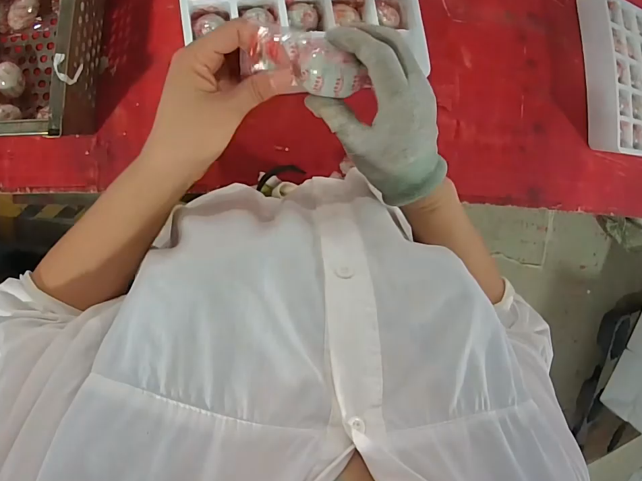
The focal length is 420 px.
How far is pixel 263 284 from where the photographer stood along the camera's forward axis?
21.5cm

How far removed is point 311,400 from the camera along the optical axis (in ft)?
0.628

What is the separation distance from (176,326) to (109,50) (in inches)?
19.12

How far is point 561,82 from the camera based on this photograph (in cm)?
66.8

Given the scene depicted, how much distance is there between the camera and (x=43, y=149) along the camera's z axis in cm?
50.2

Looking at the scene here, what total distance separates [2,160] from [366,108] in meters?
0.549

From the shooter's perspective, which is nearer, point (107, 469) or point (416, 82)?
point (107, 469)

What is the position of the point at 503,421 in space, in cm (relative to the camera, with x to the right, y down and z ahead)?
(11.0, 10.2, 21.0)

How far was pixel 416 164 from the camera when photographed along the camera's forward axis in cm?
29.6

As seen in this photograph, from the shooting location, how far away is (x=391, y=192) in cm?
31.1

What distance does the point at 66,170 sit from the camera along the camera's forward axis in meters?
0.518

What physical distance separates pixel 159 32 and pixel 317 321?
50.2cm

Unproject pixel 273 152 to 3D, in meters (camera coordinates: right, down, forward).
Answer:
(-0.065, -0.124, 0.578)

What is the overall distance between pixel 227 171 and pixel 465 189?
379 millimetres

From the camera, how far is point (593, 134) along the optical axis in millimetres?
682

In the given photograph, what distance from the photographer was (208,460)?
6.55 inches

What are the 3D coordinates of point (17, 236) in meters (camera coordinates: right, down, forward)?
(-1.020, -0.014, 1.145)

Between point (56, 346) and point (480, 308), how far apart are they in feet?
0.898

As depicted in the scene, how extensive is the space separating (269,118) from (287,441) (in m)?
0.478
